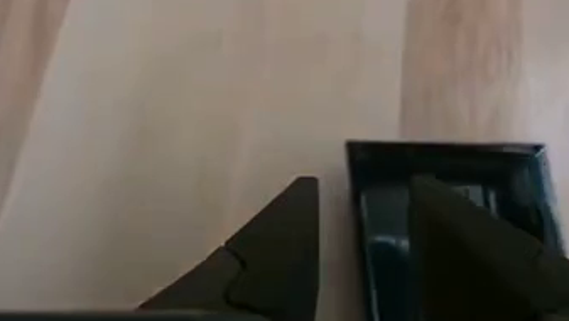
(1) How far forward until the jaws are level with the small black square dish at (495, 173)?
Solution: ~3 centimetres
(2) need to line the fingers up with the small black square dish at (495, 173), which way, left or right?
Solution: right
